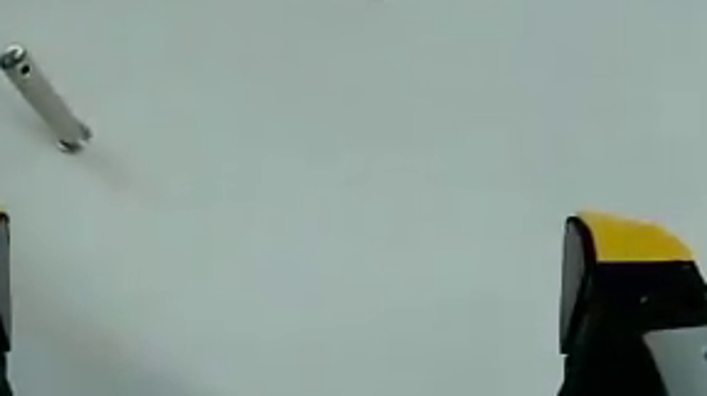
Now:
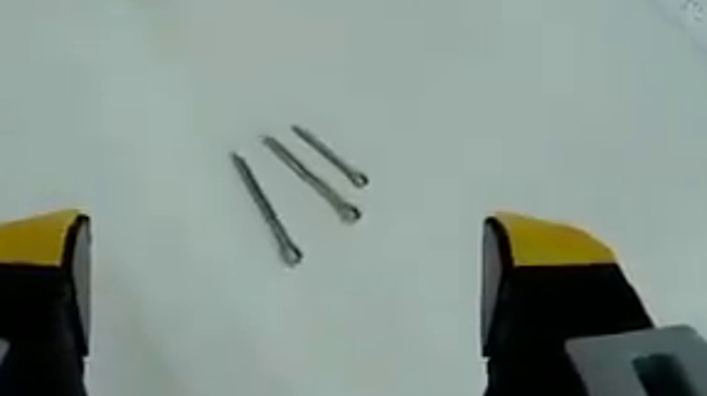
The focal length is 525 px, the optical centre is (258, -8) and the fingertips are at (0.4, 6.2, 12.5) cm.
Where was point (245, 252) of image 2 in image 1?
[344, 7]
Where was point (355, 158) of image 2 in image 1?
out of view
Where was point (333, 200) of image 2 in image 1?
out of view
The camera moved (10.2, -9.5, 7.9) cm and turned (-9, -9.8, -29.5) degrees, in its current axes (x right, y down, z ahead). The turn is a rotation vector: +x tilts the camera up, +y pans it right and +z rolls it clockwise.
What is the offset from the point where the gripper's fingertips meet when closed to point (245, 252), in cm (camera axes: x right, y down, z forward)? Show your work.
Match in image 1: (344, 7)
Lens distortion: too large to triangulate
Depth by eye ≈ 18.2 cm
Right of the camera ≈ -0.5 cm
Down from the camera ≈ 9.9 cm
From the fingertips = (right, down, depth) − fingertips = (-0.5, 9.9, 18.2) − (0.4, 6.2, 12.5) = (-0.9, 3.7, 5.7) cm
Would closing now pinch that exact spot? no
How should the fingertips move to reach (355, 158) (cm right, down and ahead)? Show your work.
Match in image 1: out of view, so can't triangulate
Depth by eye ≈ 21.1 cm
Right of the camera ≈ 4.1 cm
Down from the camera ≈ 7.0 cm
From the fingertips = (right, down, depth) − fingertips = (4.1, 7.0, 21.1) − (0.4, 6.2, 12.5) = (3.7, 0.8, 8.6) cm
Would closing now pinch that exact spot? no
